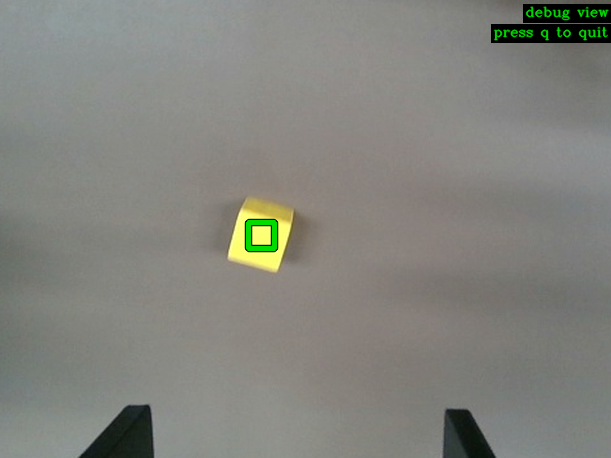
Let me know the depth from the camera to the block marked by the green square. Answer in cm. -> ~46.2cm.
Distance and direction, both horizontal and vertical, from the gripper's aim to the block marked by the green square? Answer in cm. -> 5.5cm to the left and 3.0cm up.
